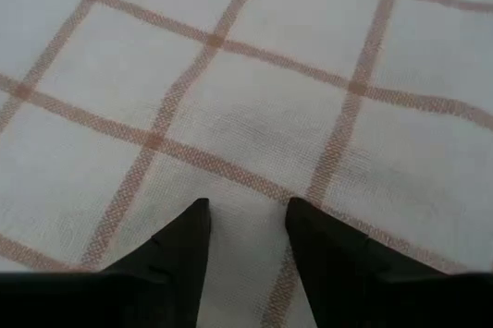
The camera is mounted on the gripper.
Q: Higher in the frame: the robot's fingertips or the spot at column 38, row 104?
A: The spot at column 38, row 104.
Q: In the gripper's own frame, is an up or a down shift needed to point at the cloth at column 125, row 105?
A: Up.
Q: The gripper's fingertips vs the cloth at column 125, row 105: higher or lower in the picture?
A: Lower.
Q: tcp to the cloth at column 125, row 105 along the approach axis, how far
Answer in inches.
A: Approx. 1.0 inches.
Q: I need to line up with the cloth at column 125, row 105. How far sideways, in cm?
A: 5.1 centimetres left.
